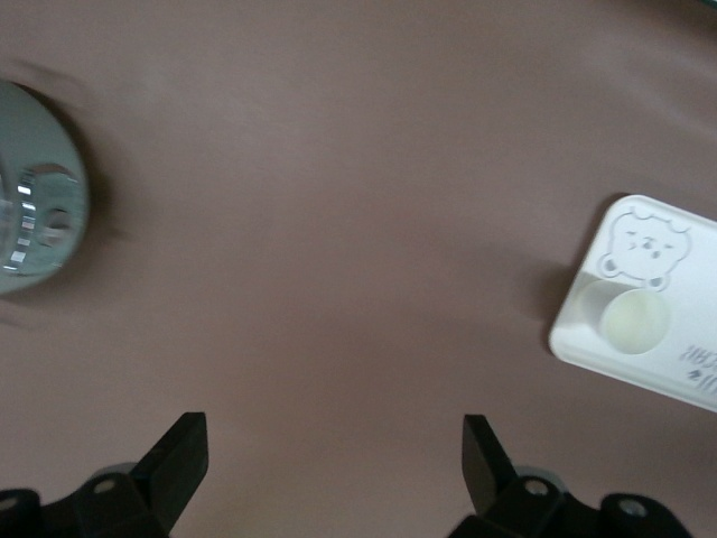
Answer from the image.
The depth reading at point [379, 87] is 49.7cm.
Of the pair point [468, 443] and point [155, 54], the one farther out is point [155, 54].
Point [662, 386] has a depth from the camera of 56.4cm.
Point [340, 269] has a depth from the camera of 54.3cm.
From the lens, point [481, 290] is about 54.6cm away.
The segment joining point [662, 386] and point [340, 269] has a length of 44.9cm.
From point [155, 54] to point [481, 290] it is 47.6cm.
